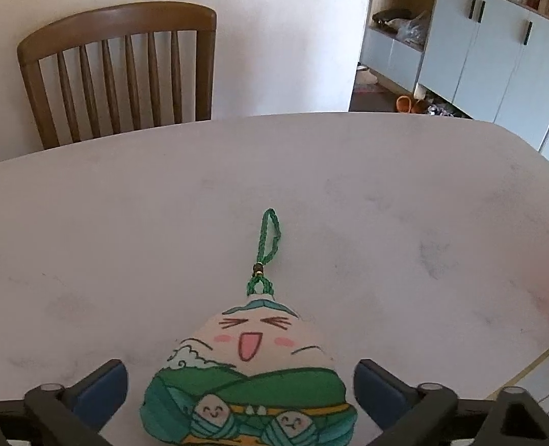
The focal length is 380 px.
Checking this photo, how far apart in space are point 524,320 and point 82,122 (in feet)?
3.122

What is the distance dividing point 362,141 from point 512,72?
2008mm

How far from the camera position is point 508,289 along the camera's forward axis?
0.232 metres

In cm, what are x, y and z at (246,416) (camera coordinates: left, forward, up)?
(0.9, 12.1, -6.7)

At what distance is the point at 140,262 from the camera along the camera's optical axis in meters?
0.212

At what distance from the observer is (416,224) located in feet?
0.879

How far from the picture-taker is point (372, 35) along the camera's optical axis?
263.9 cm

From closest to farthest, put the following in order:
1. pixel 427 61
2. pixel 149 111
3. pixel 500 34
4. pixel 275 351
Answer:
1. pixel 275 351
2. pixel 149 111
3. pixel 500 34
4. pixel 427 61

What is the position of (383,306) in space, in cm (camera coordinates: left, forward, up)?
(-6.2, 20.8, -4.6)

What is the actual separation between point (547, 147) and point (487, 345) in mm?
2032

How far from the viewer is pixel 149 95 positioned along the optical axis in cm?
89.7

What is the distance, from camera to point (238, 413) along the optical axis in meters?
0.122

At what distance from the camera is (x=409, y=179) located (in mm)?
313

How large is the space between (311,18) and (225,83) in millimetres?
326

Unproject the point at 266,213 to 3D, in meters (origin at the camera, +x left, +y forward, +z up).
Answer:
(0.005, 0.243, 0.006)

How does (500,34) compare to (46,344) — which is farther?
(500,34)

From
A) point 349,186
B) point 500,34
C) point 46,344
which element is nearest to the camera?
point 46,344

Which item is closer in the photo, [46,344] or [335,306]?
[46,344]

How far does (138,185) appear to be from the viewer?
26.5 centimetres

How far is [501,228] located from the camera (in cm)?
28.4

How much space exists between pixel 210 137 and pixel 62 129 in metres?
0.693

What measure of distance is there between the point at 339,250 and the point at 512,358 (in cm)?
13.0

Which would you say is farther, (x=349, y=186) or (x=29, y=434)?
(x=349, y=186)
